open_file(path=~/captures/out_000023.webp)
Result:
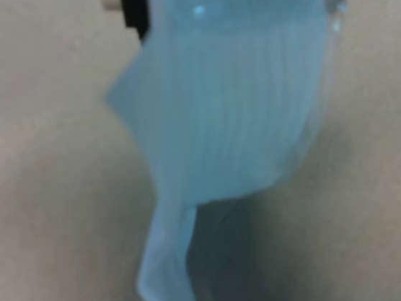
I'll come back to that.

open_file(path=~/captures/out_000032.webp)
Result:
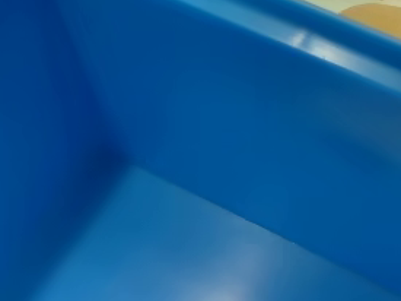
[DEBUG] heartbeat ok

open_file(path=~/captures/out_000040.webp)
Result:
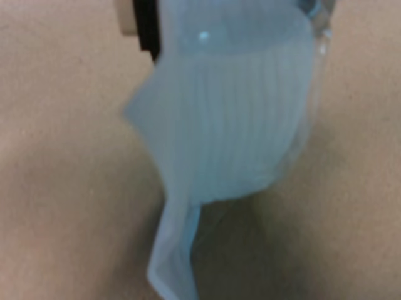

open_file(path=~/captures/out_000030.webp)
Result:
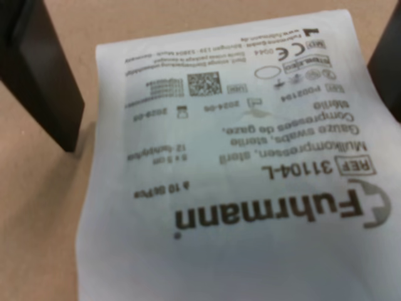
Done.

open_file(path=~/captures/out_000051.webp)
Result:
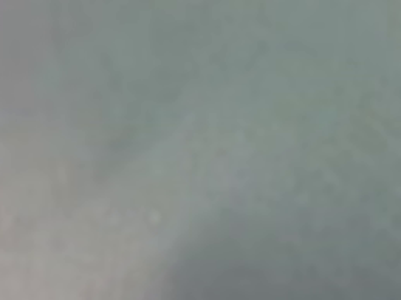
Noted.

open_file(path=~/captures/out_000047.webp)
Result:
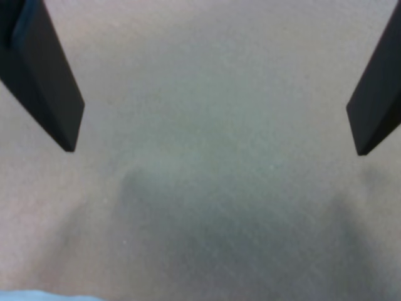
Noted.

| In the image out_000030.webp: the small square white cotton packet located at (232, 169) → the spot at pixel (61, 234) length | 49 mm. |
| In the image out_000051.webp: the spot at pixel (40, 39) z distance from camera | 187 mm. |
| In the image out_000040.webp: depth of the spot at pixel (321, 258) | 103 mm. |
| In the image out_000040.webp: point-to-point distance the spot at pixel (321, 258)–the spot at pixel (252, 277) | 19 mm. |
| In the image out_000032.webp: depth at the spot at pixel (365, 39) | 223 mm. |
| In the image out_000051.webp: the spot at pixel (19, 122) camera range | 176 mm. |
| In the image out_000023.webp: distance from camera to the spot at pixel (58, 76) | 147 mm. |
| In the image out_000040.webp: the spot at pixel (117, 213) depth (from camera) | 107 mm. |
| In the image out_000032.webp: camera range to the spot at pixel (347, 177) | 271 mm. |
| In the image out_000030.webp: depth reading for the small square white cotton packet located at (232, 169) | 77 mm. |
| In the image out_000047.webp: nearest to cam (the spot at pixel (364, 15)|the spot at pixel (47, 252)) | The spot at pixel (47, 252). |
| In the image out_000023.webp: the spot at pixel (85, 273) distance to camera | 111 mm. |
